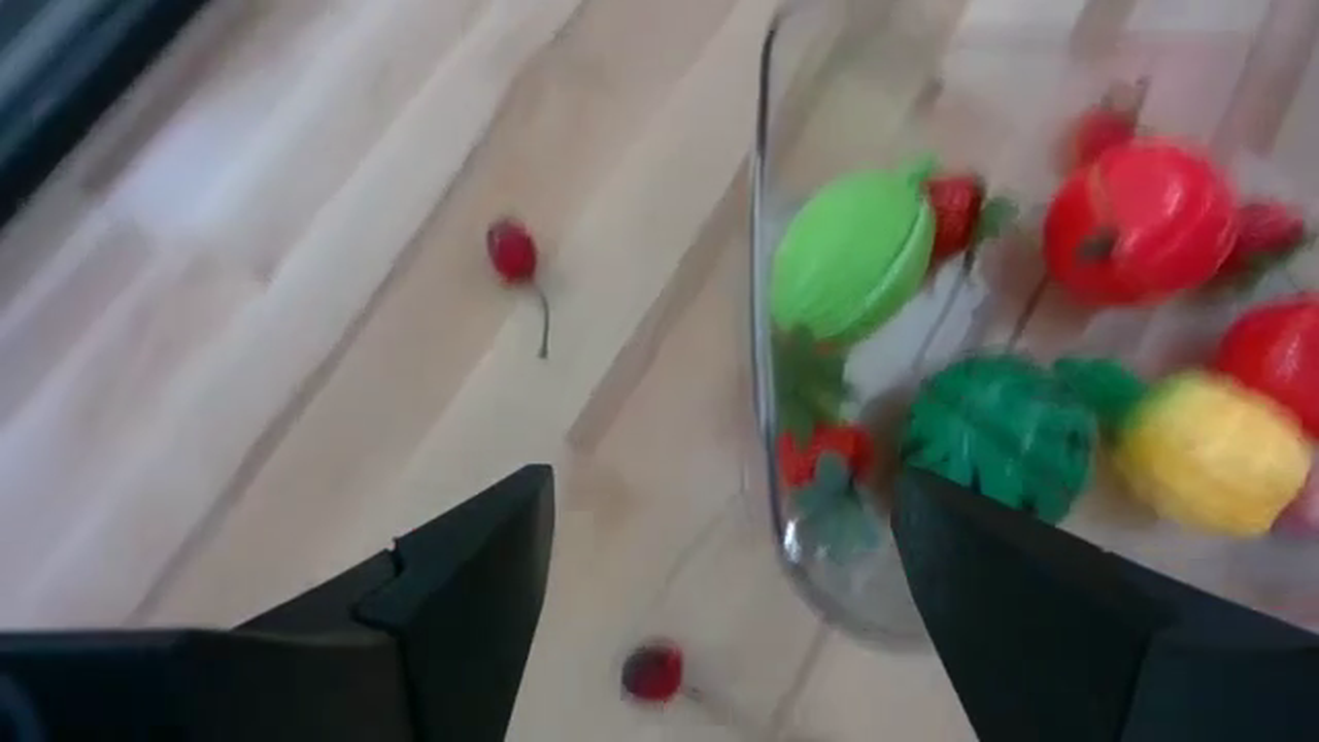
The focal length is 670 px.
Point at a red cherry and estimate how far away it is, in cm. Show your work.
Position in the image: (652, 668)
Edges: (621, 671), (683, 671)
Span in the image = 683 - 621 = 62 px
True span: about 2.1 cm
Distance from the camera = focal length * true span / span in the image = 670 * 2.1 / 62 = 22.7 cm
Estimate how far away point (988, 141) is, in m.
0.29
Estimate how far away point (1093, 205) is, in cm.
23.6
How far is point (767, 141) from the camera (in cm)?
28.3
